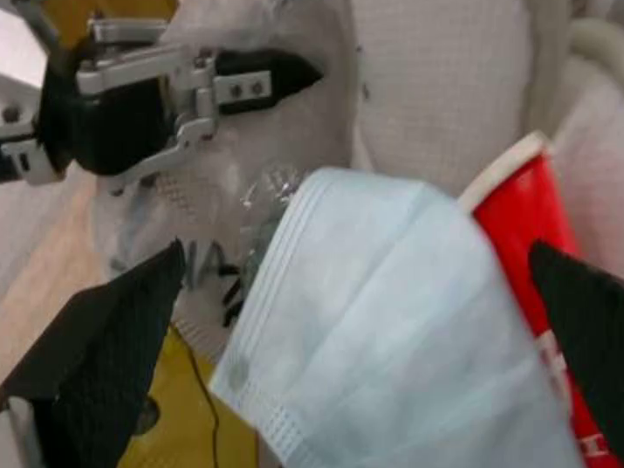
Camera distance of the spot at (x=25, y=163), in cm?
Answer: Approximately 17.6 centimetres.
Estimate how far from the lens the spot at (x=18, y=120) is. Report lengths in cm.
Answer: Its depth is about 16.7 centimetres.
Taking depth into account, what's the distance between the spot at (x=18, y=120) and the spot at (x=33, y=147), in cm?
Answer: roughly 0.9 centimetres
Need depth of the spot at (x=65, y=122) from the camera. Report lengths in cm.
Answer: Somewhere near 17.0 centimetres.
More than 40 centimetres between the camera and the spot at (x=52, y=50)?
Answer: no
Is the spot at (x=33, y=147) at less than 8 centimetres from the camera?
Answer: no
